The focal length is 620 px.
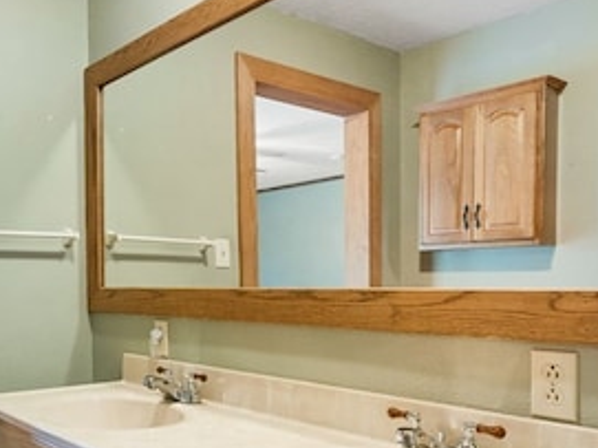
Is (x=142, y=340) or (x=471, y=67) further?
(x=142, y=340)

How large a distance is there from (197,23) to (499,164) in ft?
3.14

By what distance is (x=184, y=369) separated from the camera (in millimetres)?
1692

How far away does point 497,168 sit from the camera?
1.21 meters

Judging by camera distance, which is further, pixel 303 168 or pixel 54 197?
pixel 54 197

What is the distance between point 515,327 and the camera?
3.79ft

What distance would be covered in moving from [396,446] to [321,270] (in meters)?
0.42

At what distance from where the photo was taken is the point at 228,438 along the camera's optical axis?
1262 mm

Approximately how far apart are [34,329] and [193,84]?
946 millimetres

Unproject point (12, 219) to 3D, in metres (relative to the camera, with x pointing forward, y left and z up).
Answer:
(1.90, 0.95, 0.02)

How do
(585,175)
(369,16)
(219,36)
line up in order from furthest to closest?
(219,36) > (369,16) > (585,175)

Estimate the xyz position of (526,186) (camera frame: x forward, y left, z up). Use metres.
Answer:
(1.18, -0.36, 0.05)

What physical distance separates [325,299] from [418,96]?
45cm

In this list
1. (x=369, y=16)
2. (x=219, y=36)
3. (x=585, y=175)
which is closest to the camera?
(x=585, y=175)

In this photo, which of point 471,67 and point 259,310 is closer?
point 471,67

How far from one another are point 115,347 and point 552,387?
1347 mm

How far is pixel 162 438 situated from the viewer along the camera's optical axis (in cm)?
122

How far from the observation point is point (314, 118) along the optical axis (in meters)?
1.50

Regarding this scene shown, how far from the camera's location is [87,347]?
2068 millimetres

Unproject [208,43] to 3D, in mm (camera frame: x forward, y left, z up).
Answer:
(1756, 263, 493)

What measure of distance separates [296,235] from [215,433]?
0.51 m

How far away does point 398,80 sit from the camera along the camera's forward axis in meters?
1.36

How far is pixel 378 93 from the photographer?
1.38 m
